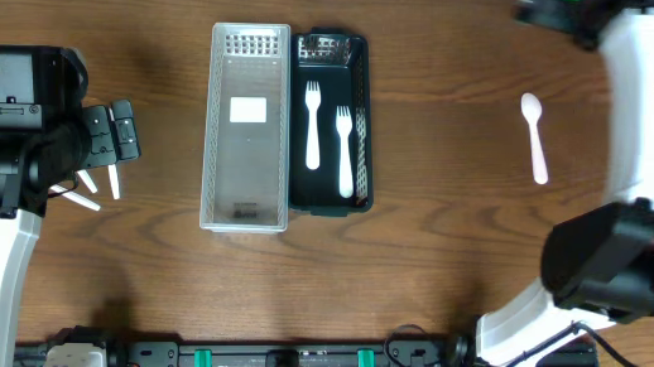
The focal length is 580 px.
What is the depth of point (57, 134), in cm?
53.0
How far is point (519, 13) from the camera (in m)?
0.715
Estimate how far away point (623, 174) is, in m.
0.459
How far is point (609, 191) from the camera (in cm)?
47.1
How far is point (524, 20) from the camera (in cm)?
71.4
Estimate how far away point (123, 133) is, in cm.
62.9
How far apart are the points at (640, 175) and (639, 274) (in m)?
0.088
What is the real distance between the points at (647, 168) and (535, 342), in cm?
23.6
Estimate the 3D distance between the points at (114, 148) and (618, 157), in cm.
46.9
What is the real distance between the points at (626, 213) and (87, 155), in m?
0.489
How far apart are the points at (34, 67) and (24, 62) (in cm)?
1.0
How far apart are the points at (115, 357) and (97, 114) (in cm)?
30.3
